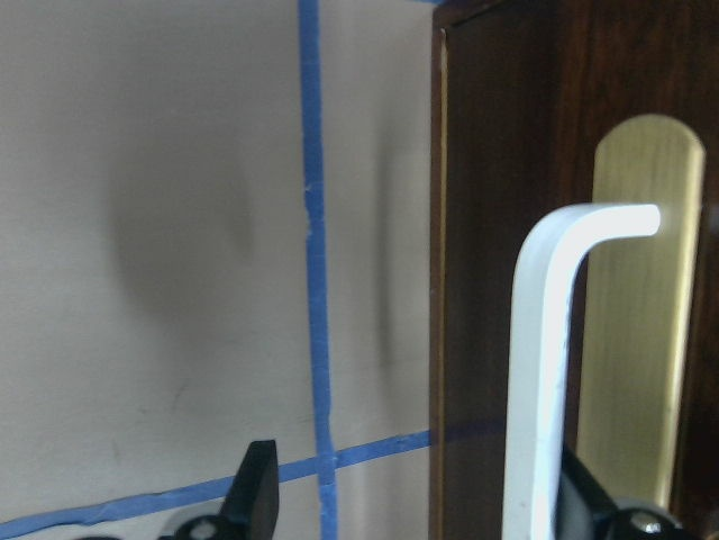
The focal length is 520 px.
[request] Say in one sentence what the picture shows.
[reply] The picture shows a close view of a white handle on a dark wooden panel, next to a pale surface marked with blue tape, with gripper fingers at the bottom.
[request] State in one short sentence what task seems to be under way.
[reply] The gripper seems to be taking hold of the handle, probably to open or close a door.
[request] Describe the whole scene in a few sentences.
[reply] A white, curved bar handle stands out from a dark brown wooden panel, with a brass-coloured plate with a rounded top behind it. To the left is a pale surface crossed by strips of blue tape. Dark gripper fingers reach in from the bottom edge, on either side of the white handle's lower part.
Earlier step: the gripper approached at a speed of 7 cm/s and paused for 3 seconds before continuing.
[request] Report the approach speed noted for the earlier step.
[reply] The gripper approached at 7 cm/s.
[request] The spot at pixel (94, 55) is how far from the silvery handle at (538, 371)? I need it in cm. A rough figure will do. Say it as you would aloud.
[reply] Twenty-one centimetres
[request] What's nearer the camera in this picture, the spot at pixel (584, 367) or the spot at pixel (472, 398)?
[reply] The spot at pixel (584, 367)
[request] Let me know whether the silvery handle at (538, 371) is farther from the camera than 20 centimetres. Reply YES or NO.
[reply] NO
